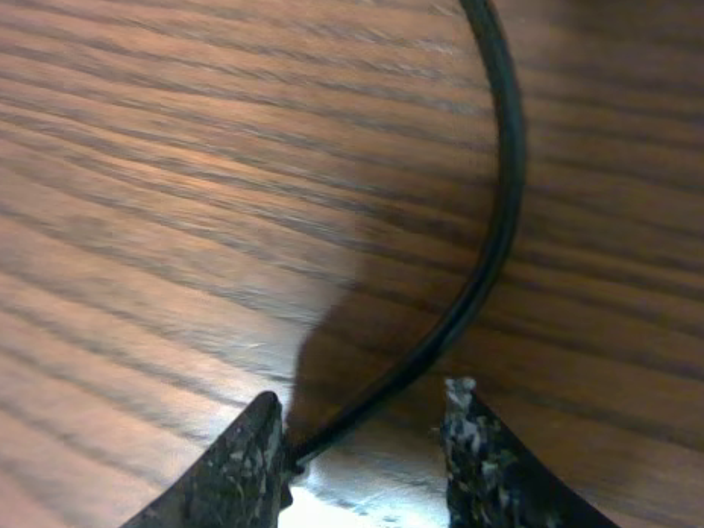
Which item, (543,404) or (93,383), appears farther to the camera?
(93,383)

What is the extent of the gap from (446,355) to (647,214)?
0.150 ft

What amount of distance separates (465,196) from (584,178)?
22mm

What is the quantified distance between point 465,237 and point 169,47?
0.077 m

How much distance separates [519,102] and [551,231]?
0.026m

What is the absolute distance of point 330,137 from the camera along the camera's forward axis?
102mm

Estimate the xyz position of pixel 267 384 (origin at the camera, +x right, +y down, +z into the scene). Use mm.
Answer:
(-18, 26, 107)

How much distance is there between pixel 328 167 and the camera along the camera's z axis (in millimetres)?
102

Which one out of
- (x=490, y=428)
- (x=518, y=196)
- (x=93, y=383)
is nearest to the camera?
(x=490, y=428)

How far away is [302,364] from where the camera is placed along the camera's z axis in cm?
10.5

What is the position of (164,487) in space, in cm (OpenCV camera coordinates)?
(-4.3, 5.2, 11.3)

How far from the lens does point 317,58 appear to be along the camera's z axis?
0.335 feet

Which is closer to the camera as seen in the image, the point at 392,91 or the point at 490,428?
the point at 490,428

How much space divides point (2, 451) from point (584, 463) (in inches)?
5.33

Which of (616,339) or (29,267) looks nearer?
(616,339)

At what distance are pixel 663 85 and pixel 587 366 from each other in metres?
0.054

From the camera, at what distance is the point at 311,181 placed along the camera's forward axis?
10.3 centimetres

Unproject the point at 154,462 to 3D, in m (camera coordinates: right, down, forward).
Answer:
(-0.046, 0.046, 0.113)

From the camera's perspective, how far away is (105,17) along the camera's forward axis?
11.2 cm

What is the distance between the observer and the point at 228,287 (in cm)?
10.8

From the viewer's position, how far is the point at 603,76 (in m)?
0.091

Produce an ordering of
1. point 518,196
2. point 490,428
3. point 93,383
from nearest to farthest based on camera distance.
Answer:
point 490,428
point 518,196
point 93,383

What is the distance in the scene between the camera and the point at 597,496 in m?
0.094
